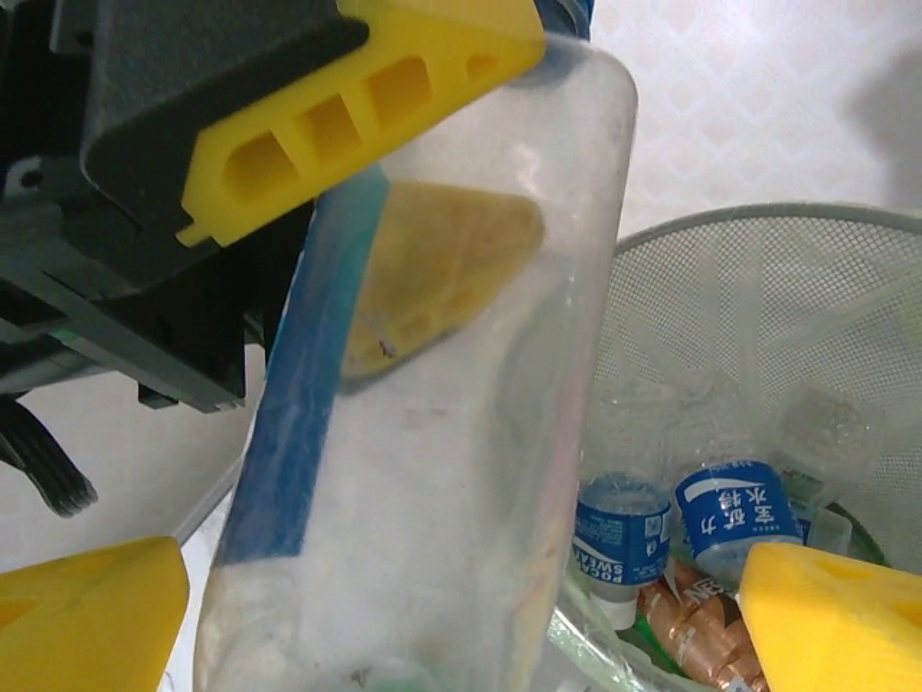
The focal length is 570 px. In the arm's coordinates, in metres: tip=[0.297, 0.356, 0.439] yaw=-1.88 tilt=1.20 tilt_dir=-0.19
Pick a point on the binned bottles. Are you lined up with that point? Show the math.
Binned bottles: at (738, 521)
Spot straight below the gripper: (464, 569)
Gap right in the image ≈ 0.088 m
Gap up in the image ≈ 0.111 m
Image right, in the arm's axes = (cos(yaw), sin(yaw)) = (cos(-1.88), sin(-1.88)) = (-0.304, -0.953)
Image up, in the arm's axes = (-sin(yaw), cos(yaw)) = (0.953, -0.304)
Move = gap right × image right + gap up × image up = 0.088 × (-0.304, -0.953) + 0.111 × (0.953, -0.304) = (0.079, -0.118) m
New position = tip + move = (0.297, 0.356) + (0.079, -0.118) = (0.376, 0.238) m
Length of the move = √(0.079² + (-0.118)²) = 0.142 m
Lined up (within 0.02 m)? 0.142 ≥ 0.02, so no
